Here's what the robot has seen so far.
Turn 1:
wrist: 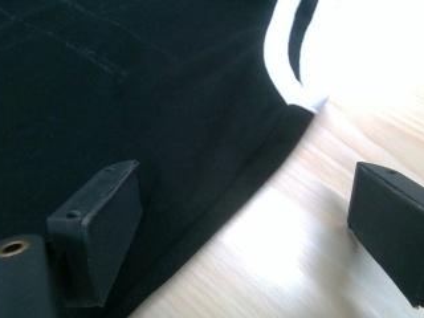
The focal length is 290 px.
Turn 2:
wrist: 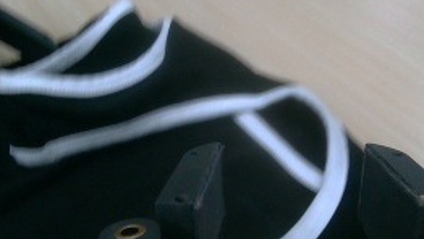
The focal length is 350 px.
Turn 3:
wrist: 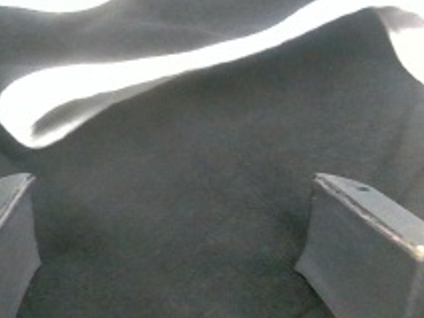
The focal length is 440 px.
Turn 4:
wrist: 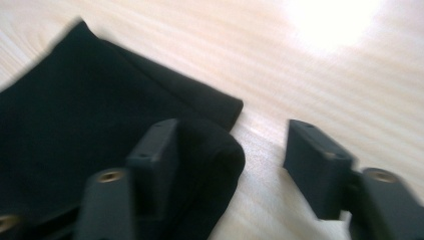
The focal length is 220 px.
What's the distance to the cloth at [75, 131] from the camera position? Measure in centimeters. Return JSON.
{"estimate_cm": 13.6}

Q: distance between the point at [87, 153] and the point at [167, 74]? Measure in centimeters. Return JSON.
{"estimate_cm": 6.9}

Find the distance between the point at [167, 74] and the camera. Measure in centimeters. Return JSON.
{"estimate_cm": 14.7}

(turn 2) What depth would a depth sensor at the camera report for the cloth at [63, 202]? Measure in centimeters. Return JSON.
{"estimate_cm": 19.0}

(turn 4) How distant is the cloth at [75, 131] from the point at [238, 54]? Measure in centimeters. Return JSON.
{"estimate_cm": 11.9}

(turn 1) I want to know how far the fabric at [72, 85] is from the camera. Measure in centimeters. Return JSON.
{"estimate_cm": 13.4}

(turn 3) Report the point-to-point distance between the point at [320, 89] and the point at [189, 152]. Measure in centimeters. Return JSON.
{"estimate_cm": 5.0}

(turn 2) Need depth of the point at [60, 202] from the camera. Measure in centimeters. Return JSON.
{"estimate_cm": 19.0}

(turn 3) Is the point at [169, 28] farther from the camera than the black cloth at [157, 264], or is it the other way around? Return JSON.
{"estimate": "point at [169, 28]"}

